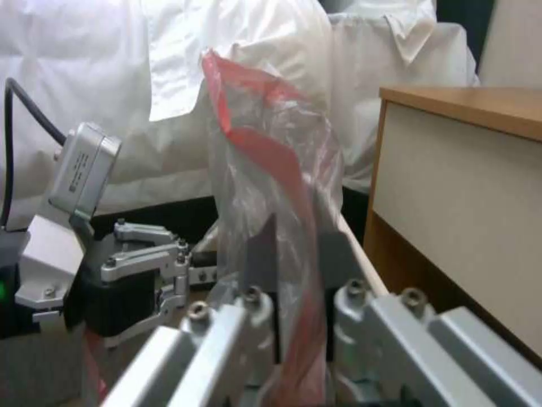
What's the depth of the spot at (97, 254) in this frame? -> Roughly 16.8 cm.
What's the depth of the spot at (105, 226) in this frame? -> Roughly 43.4 cm.
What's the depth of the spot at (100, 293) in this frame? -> Roughly 15.1 cm.
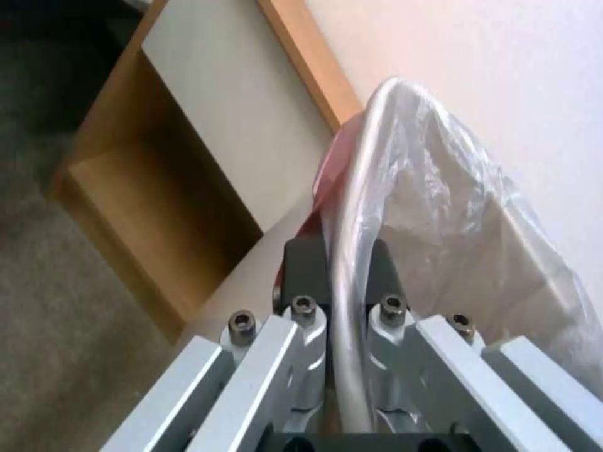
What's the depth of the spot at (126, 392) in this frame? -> Roughly 47.7 cm.
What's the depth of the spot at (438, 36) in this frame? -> Roughly 62.2 cm.
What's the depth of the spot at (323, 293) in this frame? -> Roughly 10.1 cm.
